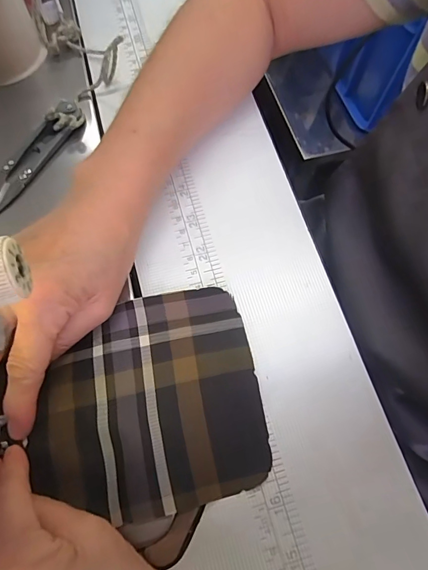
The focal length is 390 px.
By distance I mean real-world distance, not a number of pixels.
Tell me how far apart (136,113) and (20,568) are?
0.228 m

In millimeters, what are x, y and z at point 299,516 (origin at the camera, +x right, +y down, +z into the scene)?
(44, 121, 200)

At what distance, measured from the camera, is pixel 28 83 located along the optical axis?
0.299m

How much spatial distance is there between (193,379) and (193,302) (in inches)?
1.84

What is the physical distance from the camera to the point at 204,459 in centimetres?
20.7

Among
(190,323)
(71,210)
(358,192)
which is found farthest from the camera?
(358,192)

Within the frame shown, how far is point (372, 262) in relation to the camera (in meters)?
0.285

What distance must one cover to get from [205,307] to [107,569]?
138 millimetres

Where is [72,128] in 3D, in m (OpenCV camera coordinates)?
(-0.100, -0.110, 0.274)

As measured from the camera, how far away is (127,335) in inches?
8.97

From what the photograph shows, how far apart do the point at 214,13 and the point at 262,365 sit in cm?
22.5

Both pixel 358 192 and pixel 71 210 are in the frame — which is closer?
pixel 71 210

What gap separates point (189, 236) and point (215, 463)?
0.140 metres

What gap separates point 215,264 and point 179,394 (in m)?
0.085

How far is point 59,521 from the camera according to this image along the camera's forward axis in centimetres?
16.5

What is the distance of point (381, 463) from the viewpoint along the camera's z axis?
210mm

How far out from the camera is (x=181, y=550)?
19.3 centimetres

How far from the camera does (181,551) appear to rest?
19.2 cm

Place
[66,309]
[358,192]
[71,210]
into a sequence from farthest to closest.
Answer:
[358,192]
[71,210]
[66,309]

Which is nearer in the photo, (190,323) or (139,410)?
(139,410)

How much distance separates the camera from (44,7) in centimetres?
31.9

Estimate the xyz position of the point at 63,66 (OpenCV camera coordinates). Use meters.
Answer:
(-0.119, -0.172, 0.308)

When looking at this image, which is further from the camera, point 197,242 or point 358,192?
point 358,192
